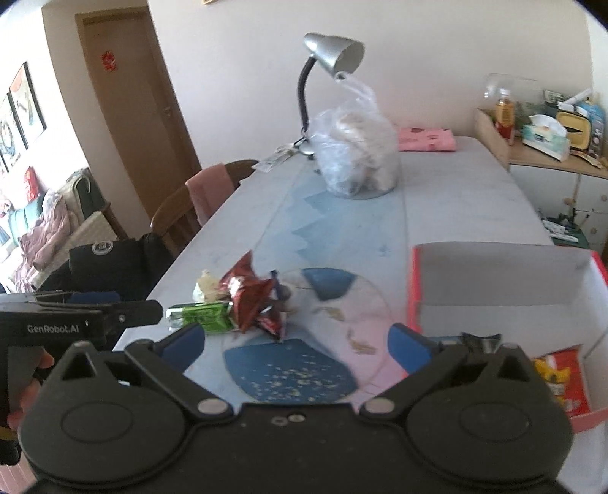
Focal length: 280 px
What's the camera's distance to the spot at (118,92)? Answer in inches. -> Approximately 64 in.
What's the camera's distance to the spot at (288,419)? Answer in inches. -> Approximately 2 in.
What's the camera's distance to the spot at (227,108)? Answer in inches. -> Approximately 42 in.
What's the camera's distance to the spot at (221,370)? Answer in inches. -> Approximately 14 in.
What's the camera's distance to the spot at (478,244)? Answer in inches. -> Approximately 11 in.
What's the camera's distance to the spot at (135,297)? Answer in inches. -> Approximately 29 in.
